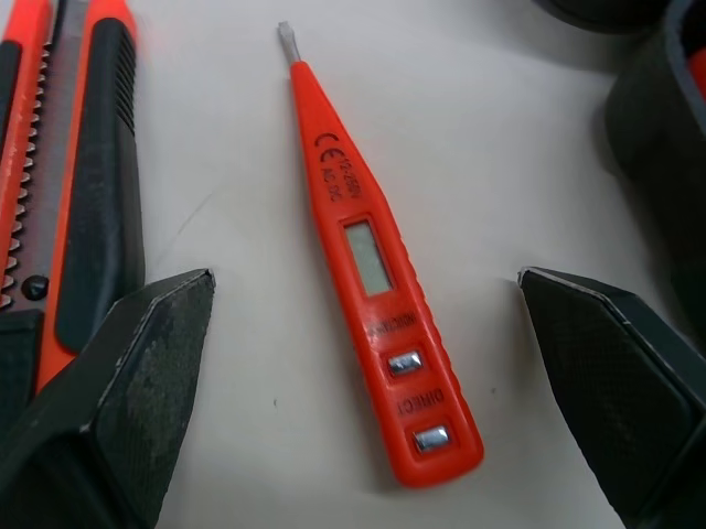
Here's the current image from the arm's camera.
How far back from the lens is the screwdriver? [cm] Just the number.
8.5
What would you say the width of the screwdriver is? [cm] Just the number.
1.7
